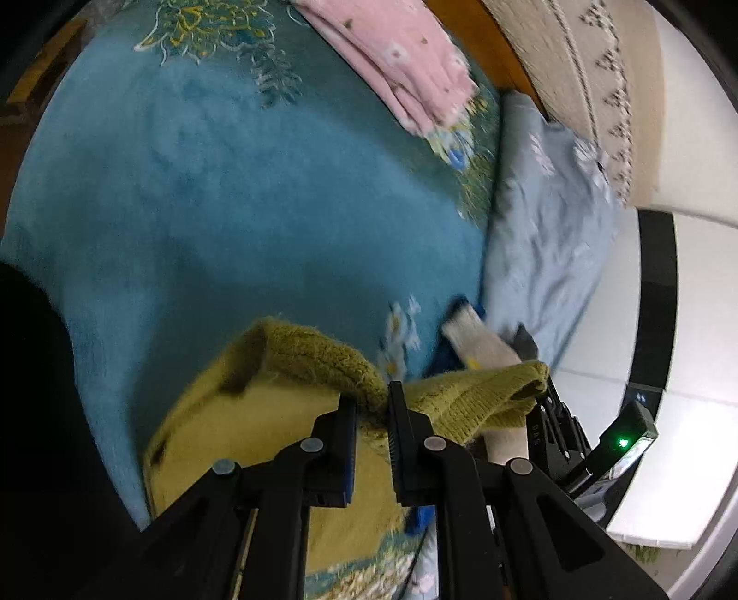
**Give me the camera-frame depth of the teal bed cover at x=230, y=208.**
The estimated depth of the teal bed cover at x=230, y=208 from the camera is 23 cm.

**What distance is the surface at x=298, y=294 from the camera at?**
The z-distance from the camera to the surface at x=298, y=294 is 30 cm.

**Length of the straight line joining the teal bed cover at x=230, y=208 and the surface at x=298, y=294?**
As the crow flies, the teal bed cover at x=230, y=208 to the surface at x=298, y=294 is 12 cm.

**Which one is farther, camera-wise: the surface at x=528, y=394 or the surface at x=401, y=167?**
Of the two, the surface at x=528, y=394 and the surface at x=401, y=167, the farther is the surface at x=401, y=167.

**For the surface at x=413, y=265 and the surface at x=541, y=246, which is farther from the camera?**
Checking the surface at x=413, y=265 against the surface at x=541, y=246, the farther from the camera turns out to be the surface at x=541, y=246.

